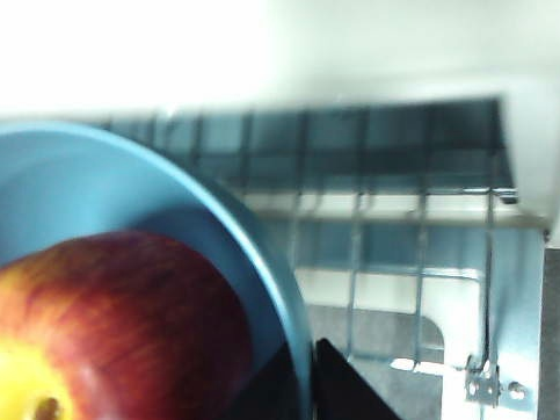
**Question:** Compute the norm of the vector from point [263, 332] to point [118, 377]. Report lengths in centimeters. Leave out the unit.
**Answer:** 3.8

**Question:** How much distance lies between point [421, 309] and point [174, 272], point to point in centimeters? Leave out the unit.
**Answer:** 14.6

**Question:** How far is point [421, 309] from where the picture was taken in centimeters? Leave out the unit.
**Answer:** 23.1

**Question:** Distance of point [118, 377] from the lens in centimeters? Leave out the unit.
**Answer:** 10.0

